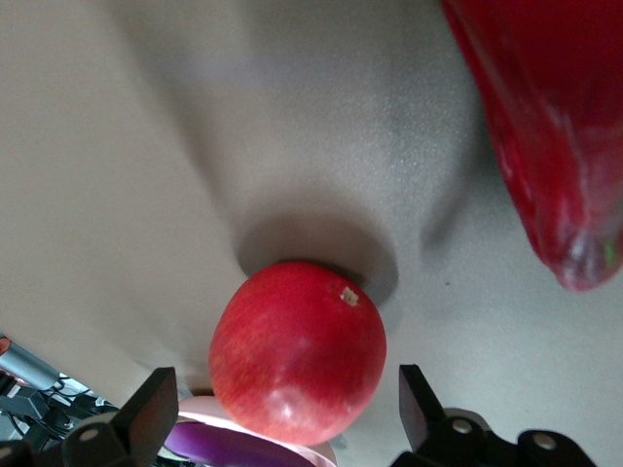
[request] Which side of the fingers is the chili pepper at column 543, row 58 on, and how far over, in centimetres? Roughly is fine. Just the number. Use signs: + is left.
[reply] -5
